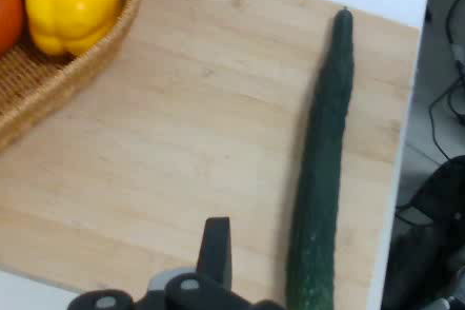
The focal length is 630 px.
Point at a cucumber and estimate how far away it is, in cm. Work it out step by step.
Location: (320, 182)
Edge pixels: (300, 167), (339, 171)
Size in pixels = √((339 − 300)² + (171 − 167)²) = 39 px
Real size ≈ 3.4 cm
Depth = focal length × real size ÷ size in pixels = 630 × 3.4 ÷ 39 = 54.9 cm
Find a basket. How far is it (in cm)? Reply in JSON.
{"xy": [55, 88], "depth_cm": 47.7}
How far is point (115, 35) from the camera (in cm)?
50.8
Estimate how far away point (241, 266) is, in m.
0.515
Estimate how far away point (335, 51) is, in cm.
60.9
